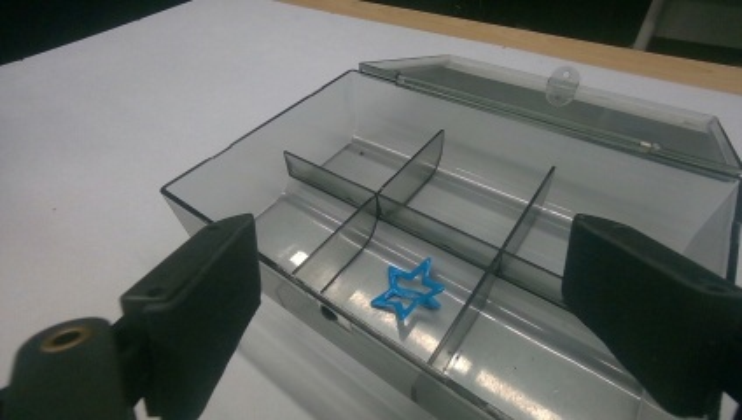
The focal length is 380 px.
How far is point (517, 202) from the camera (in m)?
0.19
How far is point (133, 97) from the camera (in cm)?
31.3
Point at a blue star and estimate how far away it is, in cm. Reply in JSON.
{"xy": [419, 298], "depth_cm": 15.2}
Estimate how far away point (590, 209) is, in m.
0.17
